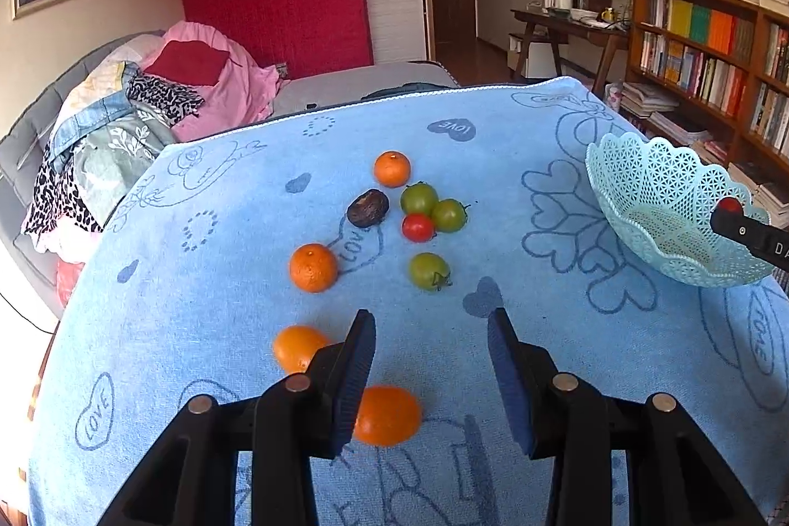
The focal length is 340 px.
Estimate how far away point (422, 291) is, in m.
0.262
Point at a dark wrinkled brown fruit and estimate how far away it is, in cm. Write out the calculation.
Position in the image: (368, 209)
Opposite edges: (353, 225), (384, 194)
Size in the image = sqrt((384 - 353)^2 + (225 - 194)^2) = 44 px
True size: about 4.0 cm
Depth = focal length * true size / size in the image = 340 * 4.0 / 44 = 30.9 cm
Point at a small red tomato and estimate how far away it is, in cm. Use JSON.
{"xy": [417, 226], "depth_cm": 28.8}
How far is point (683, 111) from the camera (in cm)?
139.0
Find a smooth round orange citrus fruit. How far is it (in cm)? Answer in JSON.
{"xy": [390, 413], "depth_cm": 16.1}
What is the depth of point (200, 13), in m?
2.167
